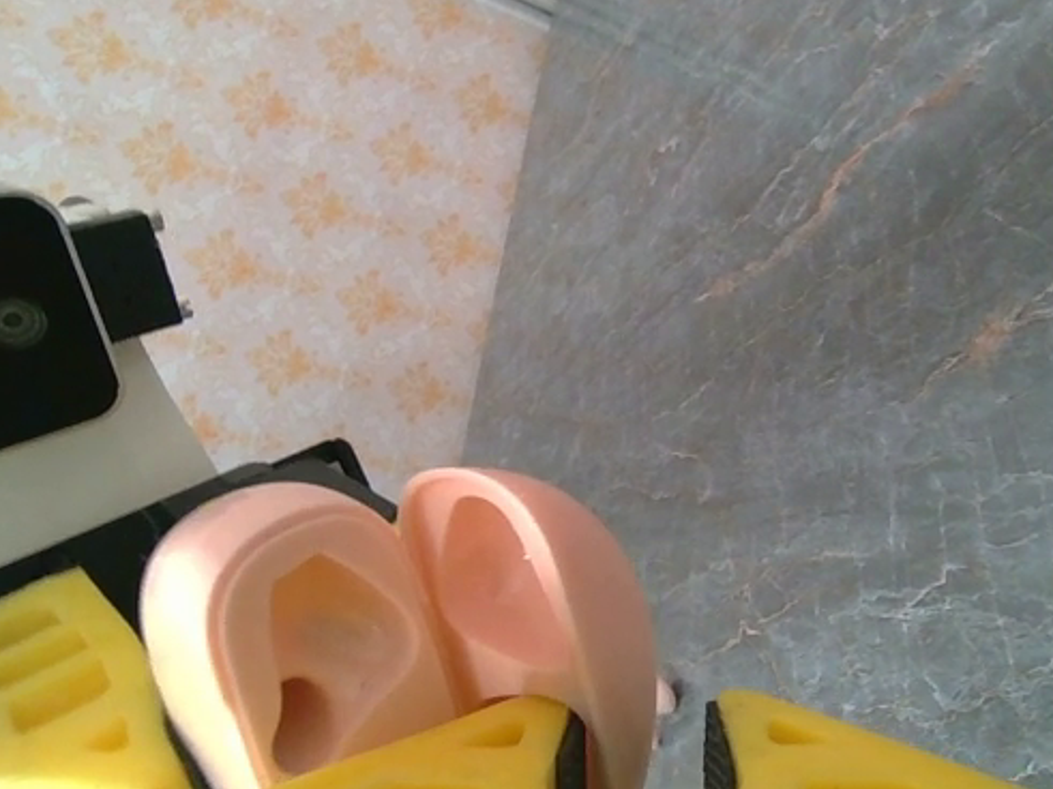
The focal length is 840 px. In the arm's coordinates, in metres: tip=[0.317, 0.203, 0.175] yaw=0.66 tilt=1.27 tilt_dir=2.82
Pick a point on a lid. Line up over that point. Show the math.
Lid: pixel (524, 571)
Where the gripper would land: (646, 728)
Offset right in the picture ≈ 0.008 m, ignoring height (the point only appears left of the landing spot because of the viewpoint)
Offset up in the picture ≈ 0.013 m
Picture right, in the arm's axes = (cos(yaw), sin(yaw)) = (cos(0.66), sin(0.66)) = (0.790, 0.613)
Picture up, in the arm's axes = (-sin(yaw), cos(yaw)) = (-0.613, 0.790)
Move = offset right · picture right + offset up · picture up = 0.008 · (0.790, 0.613) + 0.013 · (-0.613, 0.790) = (-0.002, 0.015) m
New position = tip + move = (0.317, 0.203) + (-0.002, 0.015) = (0.315, 0.218) m
Length of the move = √((-0.002)² + 0.015²) = 0.015 m
Lined up before moving (within 0.02 m)? 0.015 < 0.02, so yes
